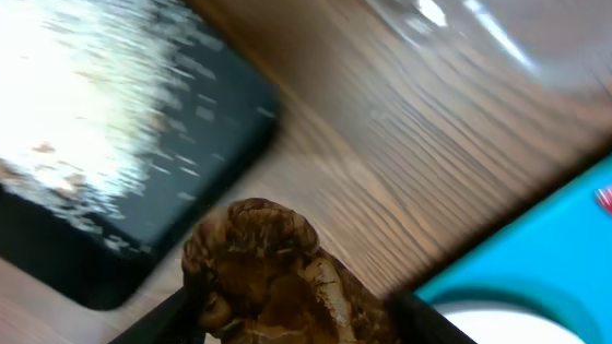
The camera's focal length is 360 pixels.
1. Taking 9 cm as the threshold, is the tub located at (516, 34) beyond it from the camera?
yes
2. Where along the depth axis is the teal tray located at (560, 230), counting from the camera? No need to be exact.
roughly 23 cm
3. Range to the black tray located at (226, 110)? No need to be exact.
roughly 20 cm
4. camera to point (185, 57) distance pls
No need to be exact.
roughly 19 cm
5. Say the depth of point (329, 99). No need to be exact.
roughly 20 cm
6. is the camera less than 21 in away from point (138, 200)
yes
